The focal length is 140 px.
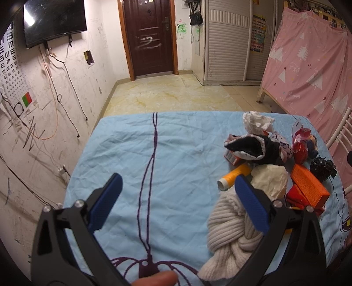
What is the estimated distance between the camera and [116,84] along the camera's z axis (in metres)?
2.197

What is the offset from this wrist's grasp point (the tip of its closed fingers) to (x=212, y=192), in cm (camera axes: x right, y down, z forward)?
(4.5, 3.5, 3.6)

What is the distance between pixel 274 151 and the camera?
15.0 cm

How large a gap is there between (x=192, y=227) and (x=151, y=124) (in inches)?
7.66

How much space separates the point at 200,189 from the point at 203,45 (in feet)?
6.354

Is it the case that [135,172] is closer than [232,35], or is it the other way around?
[135,172]

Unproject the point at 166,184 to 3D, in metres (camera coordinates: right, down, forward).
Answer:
(-0.015, 0.062, 0.177)

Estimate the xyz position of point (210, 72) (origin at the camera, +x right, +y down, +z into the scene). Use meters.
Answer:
(0.484, -1.006, 1.829)

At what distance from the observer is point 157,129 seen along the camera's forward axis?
251 millimetres

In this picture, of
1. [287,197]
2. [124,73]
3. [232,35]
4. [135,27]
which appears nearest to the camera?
[287,197]

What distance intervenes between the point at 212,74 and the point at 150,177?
2.048 meters

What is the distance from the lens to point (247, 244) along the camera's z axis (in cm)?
7.9

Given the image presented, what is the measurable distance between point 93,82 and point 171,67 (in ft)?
4.834

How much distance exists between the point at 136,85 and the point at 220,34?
1586 millimetres

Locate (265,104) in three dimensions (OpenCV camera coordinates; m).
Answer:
(1.287, -0.517, 1.647)

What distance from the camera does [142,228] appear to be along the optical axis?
132mm

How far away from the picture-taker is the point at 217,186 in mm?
172

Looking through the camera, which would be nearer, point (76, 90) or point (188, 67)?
point (76, 90)

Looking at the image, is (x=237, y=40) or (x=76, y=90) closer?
(x=76, y=90)

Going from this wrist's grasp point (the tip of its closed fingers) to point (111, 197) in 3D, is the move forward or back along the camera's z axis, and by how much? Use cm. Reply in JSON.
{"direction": "back", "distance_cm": 4.6}

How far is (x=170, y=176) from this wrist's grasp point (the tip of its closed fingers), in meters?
0.059

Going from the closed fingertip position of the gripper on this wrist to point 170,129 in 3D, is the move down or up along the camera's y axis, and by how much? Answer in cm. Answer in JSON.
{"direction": "up", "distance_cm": 5.3}

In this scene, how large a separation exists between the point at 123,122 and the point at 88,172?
0.127 metres

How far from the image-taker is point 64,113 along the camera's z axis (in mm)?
783

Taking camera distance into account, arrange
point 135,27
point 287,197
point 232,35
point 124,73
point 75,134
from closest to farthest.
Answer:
1. point 287,197
2. point 75,134
3. point 232,35
4. point 135,27
5. point 124,73

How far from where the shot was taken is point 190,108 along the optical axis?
5.149 feet

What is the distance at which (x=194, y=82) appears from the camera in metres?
2.061
